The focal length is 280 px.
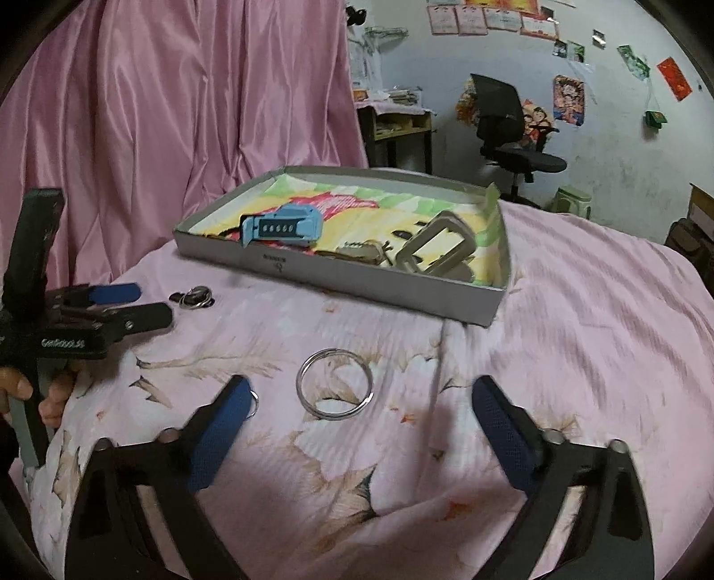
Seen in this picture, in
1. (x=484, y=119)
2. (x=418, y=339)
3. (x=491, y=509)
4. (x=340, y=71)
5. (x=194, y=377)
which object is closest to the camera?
(x=491, y=509)

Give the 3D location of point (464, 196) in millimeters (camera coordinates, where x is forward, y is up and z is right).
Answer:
(359, 152, 152)

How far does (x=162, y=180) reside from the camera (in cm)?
39.4

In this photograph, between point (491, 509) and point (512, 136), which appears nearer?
point (491, 509)

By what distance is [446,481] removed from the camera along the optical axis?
0.336 ft

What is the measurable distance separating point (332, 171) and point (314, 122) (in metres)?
0.646

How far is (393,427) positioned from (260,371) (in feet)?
0.282

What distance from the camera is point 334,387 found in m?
0.155

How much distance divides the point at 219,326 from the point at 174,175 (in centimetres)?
47.5

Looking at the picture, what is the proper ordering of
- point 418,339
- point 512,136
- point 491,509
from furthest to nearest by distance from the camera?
point 512,136 → point 418,339 → point 491,509

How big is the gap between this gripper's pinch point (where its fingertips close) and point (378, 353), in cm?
4.5

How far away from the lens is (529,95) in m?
1.209

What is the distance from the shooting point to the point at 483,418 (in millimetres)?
94

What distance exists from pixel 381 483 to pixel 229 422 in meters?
0.074

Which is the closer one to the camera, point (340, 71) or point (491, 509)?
point (491, 509)

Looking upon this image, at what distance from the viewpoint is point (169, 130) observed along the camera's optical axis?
42.1 centimetres

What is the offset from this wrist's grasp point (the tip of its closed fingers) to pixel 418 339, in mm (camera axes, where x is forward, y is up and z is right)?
(52, 11, 39)

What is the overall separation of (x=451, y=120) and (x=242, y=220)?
6.647 ft

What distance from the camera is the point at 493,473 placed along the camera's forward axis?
99 mm

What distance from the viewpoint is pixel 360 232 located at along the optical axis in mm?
293

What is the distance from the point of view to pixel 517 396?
0.425 ft

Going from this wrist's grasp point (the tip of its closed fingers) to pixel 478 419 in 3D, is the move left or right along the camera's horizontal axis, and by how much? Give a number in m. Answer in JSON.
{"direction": "right", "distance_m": 0.048}

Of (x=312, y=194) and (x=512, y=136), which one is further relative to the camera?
(x=512, y=136)

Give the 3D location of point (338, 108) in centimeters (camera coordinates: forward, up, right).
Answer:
(82.6, 70.8, -7.6)

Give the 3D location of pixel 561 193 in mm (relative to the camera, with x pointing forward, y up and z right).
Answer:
(1379, 727, 1365)

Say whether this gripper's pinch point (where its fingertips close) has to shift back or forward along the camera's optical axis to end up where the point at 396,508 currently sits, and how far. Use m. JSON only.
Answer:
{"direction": "back", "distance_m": 0.033}

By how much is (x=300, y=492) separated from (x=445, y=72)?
2240 mm
